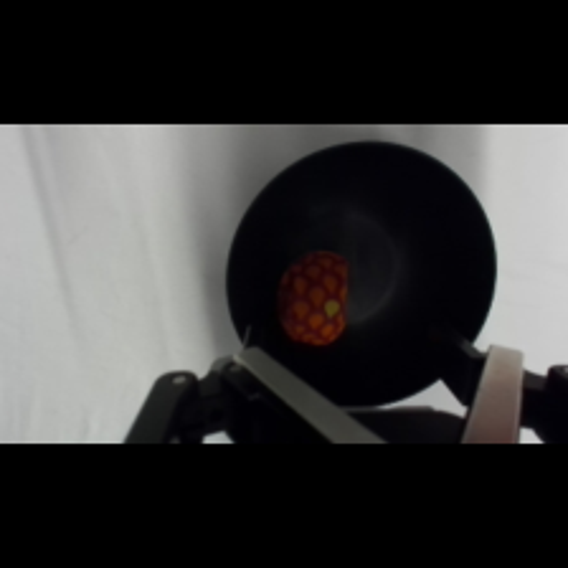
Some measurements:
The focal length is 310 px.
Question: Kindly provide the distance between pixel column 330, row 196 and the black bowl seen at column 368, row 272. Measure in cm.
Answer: Approximately 6.9 cm.

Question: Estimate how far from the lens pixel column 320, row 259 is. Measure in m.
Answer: Approximately 0.238 m.

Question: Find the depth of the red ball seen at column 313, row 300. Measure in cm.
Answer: Approximately 23.7 cm.

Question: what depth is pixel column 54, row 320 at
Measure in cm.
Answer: Approximately 25.0 cm.

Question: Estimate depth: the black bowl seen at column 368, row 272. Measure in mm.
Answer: Approximately 252 mm.

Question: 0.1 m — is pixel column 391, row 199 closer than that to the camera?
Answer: No.

